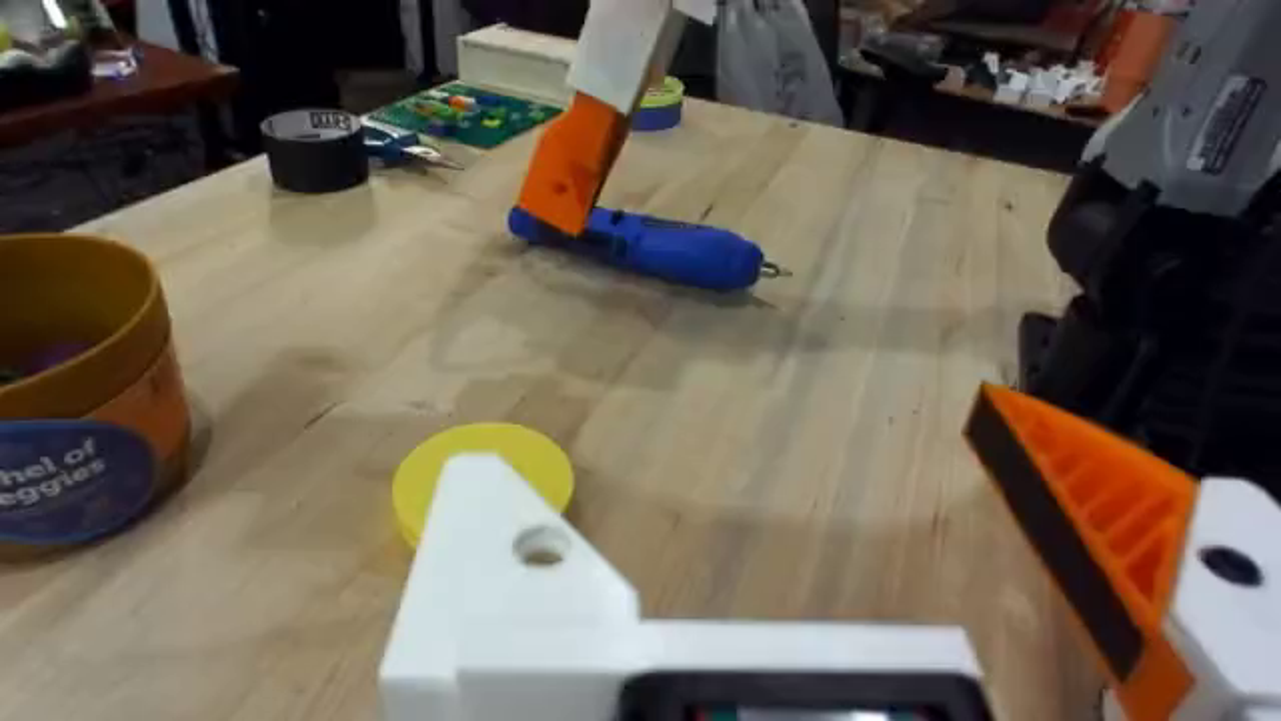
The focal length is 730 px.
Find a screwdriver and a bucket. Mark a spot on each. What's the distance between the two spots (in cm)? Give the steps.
Screwdriver: at (701, 257), depth ≈ 54.3 cm
Bucket: at (95, 421), depth ≈ 29.9 cm
Offset across the image ≈ 29.1 cm
Depth offset = 54.3 - 29.9 = 24.4 cm
Distance = √(offset across the image² + depth offset²) = √(29.1² + 24.4²) = 38.0 cm
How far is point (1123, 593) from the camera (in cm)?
16.3
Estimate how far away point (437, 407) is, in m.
0.430
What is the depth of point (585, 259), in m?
0.595
